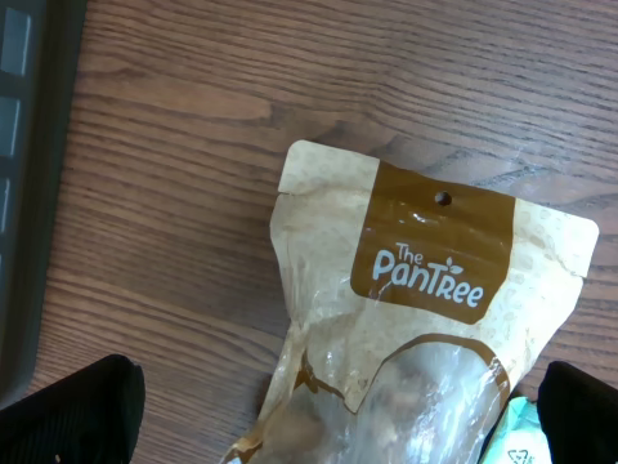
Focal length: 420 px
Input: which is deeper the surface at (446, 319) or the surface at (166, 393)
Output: surface at (166, 393)
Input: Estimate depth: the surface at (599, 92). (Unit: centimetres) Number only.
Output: 18.6
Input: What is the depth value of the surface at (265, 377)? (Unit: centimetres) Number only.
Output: 23.8
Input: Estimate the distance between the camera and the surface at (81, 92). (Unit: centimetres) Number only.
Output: 23.9
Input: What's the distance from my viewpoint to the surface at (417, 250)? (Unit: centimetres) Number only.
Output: 18.0
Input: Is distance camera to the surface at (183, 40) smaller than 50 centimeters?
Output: Yep.
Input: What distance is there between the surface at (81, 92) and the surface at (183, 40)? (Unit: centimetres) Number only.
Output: 6.6
